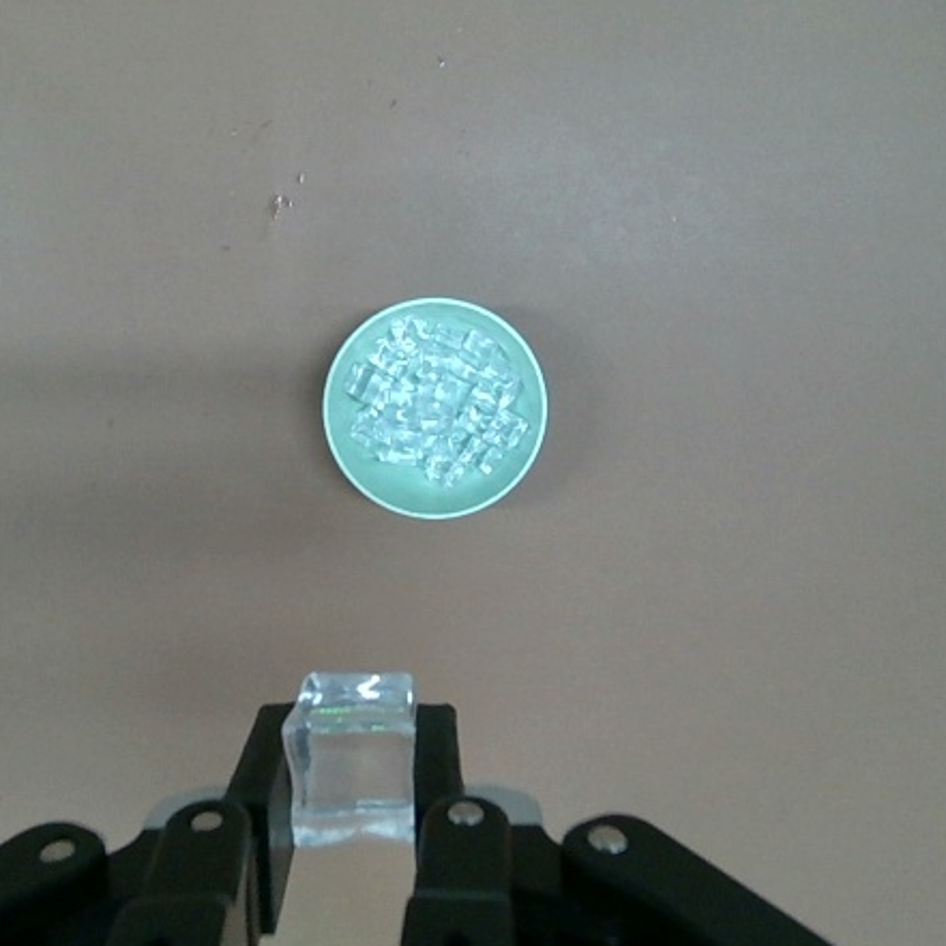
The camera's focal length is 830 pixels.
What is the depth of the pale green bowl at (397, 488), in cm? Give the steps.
Real span ≈ 13.4 cm
Opposite edges: (324, 408), (545, 408)
Apparent span = 545 − 324 = 221 px
Distance = focal length × real span / apparent span = 830 × 13.4 / 221 = 50.3 cm
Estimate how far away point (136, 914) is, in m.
0.09
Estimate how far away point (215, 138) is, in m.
0.52
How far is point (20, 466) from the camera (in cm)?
56.4
